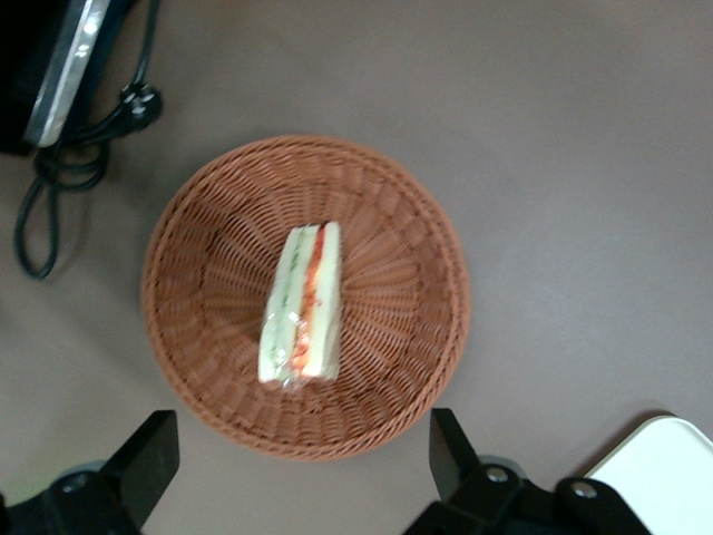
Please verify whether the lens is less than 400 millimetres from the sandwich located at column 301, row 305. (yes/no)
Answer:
yes
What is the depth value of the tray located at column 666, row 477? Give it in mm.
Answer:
I'd estimate 435 millimetres.
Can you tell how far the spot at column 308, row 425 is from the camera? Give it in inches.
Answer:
16.4 inches from the camera.
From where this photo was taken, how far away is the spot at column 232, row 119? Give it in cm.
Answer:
41.7 centimetres.
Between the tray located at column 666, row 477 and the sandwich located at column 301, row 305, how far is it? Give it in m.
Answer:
~0.411 metres
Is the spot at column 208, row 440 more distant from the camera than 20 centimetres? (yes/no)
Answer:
yes
